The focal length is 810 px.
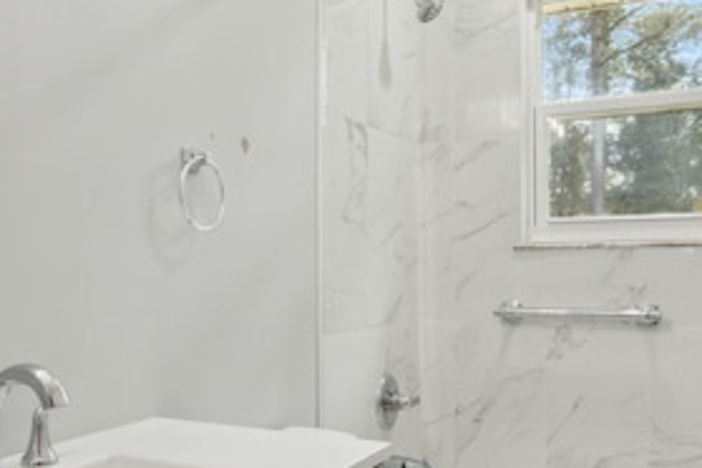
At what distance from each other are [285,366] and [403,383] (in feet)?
2.51

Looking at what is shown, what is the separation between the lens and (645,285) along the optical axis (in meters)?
2.53

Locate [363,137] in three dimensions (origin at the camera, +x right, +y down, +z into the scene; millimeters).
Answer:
(30, -280, 2434)

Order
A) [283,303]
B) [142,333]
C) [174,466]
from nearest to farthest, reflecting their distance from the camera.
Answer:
[174,466] → [142,333] → [283,303]

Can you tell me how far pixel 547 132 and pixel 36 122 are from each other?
6.24 ft

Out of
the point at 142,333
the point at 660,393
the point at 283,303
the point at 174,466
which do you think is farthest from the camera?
the point at 660,393

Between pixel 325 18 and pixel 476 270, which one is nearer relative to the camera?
pixel 325 18

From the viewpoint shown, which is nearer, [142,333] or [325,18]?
[142,333]

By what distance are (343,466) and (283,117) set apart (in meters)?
1.08

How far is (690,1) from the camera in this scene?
8.64 feet

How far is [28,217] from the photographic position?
1.21 metres

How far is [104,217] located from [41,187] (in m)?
0.15

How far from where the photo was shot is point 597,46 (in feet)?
8.96

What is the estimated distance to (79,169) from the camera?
1314 mm

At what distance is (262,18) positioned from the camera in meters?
1.91

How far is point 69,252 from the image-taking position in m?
1.28

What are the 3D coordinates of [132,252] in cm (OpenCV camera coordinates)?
(-40, 4, 143)

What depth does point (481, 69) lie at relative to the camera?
2789 mm

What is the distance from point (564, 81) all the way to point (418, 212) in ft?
2.06

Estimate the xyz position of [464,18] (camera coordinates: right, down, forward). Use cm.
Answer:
(37, -71, 283)

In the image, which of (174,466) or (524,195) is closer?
(174,466)

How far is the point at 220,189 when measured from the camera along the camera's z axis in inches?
66.3

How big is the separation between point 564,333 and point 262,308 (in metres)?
1.18
